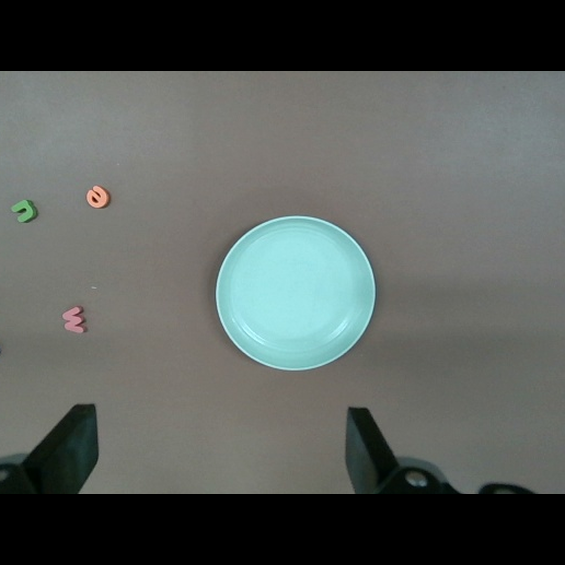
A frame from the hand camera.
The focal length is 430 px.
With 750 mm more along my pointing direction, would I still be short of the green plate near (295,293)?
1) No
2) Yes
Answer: 1) No
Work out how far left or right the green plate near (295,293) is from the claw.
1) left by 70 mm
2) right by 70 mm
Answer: 2) right by 70 mm
